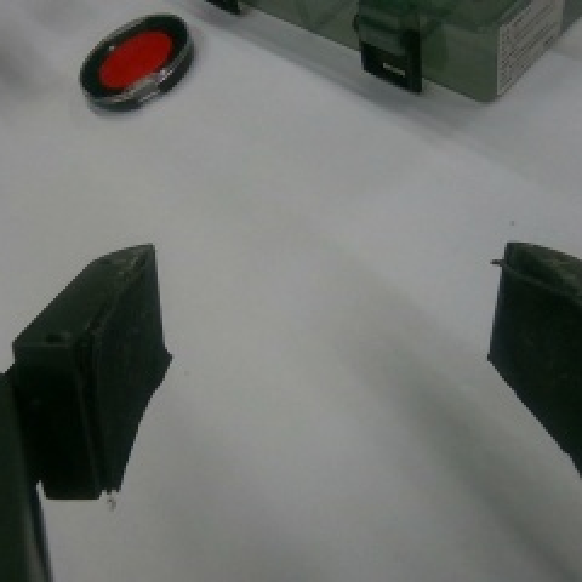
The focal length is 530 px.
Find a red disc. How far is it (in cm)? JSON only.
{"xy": [134, 59], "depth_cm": 25.9}
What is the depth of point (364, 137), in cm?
19.6
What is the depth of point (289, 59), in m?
0.233
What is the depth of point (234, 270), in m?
0.185
